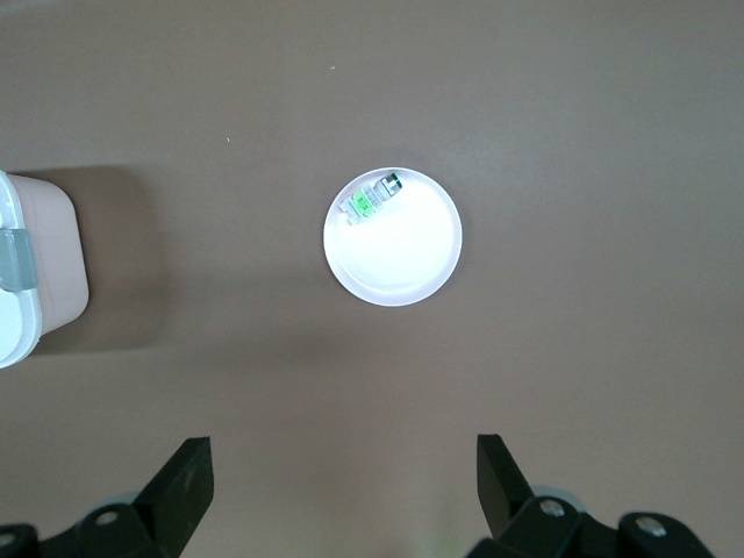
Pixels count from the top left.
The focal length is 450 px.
> Of the box located at [35, 273] and the pink plate located at [401, 262], which sits deeper in the scene?
the pink plate
> need width of the pink plate located at [401, 262]
Measure in centimetres.
about 18.5 centimetres
> Work out how far the green-and-silver component located at [372, 198] is from the camera's viewpoint. Measure in centimetres.
about 58.1 centimetres
